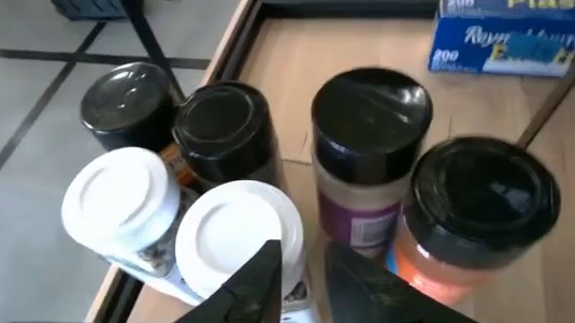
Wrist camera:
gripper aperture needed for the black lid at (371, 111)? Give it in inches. 1.6in
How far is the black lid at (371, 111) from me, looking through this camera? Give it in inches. 5.0in
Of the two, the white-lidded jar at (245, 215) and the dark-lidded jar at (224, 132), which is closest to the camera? the white-lidded jar
